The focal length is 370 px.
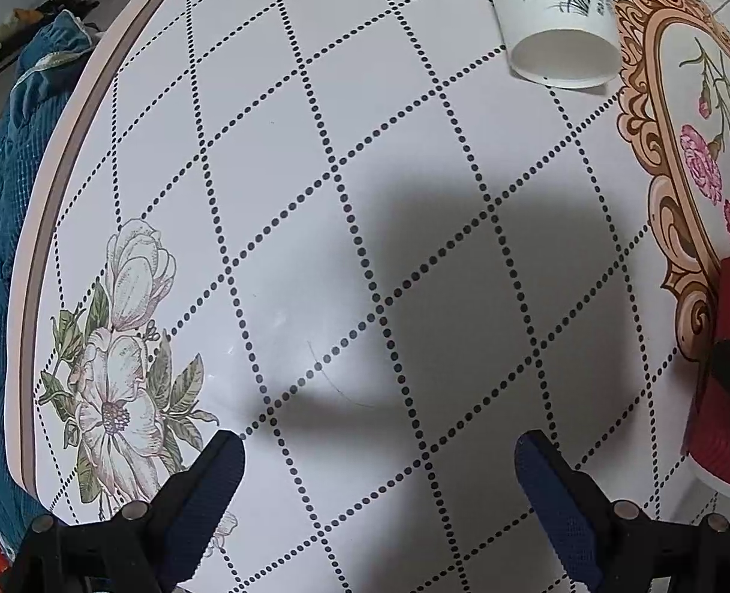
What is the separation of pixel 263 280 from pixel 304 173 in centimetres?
4.9

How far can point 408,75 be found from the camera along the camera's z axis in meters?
0.151

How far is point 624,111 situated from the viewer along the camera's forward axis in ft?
0.467

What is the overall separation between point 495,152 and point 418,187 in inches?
1.54

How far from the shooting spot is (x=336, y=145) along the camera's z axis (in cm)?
15.2

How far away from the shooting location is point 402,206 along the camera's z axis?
14.8 centimetres

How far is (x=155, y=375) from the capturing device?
15.2 cm

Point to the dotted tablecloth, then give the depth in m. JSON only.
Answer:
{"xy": [375, 221], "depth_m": 0.149}

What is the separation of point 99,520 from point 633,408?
306 mm

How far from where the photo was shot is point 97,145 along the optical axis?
164 millimetres

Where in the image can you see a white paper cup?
(555, 5)

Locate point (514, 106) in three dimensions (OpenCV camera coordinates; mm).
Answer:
(69, -91, 147)

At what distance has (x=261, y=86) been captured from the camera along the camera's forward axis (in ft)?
0.514

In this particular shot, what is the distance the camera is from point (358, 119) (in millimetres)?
152

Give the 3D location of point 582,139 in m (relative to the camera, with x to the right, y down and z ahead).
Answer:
(0.103, -0.079, 0.144)

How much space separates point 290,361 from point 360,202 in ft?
0.236
